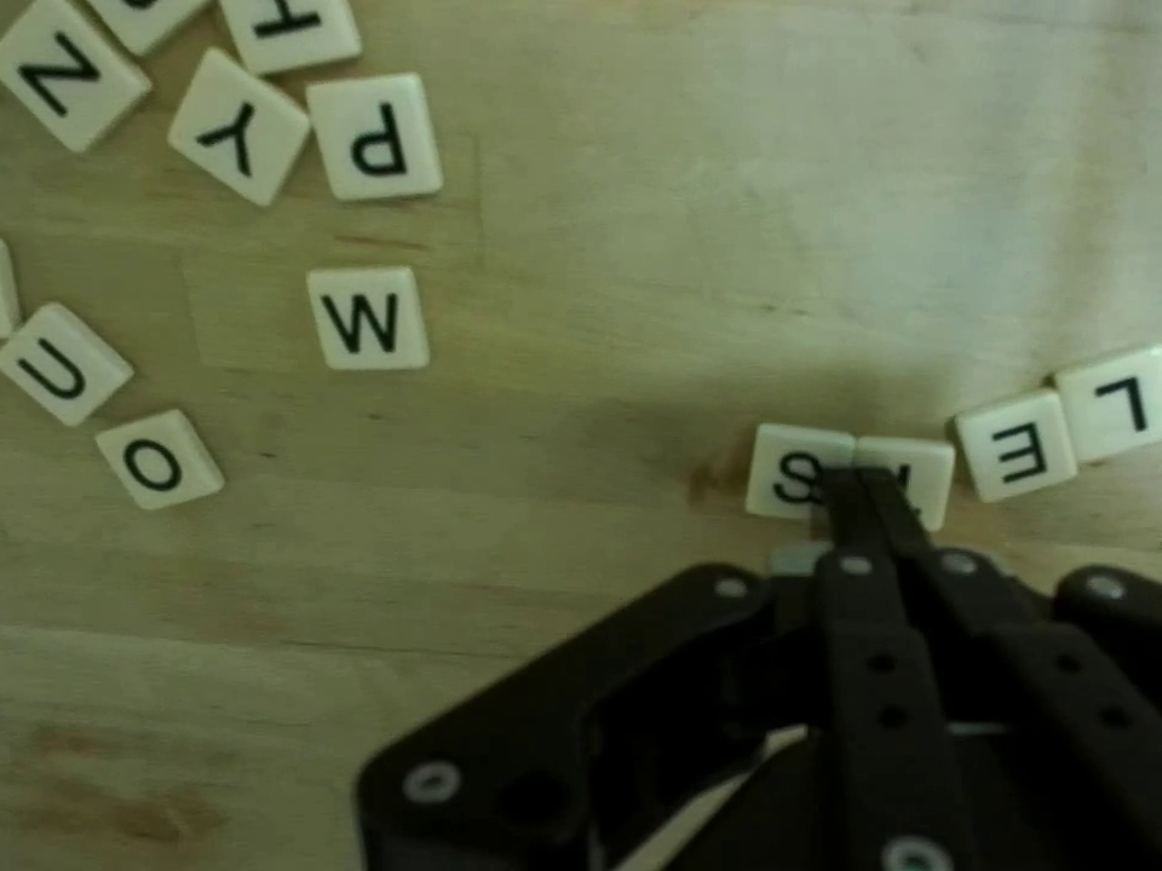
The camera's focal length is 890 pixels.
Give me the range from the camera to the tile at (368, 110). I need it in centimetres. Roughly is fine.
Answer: around 14 centimetres
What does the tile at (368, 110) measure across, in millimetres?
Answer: around 19 millimetres
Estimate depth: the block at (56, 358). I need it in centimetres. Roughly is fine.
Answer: around 17 centimetres
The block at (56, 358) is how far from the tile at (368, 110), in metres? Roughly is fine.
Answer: around 0.08 metres
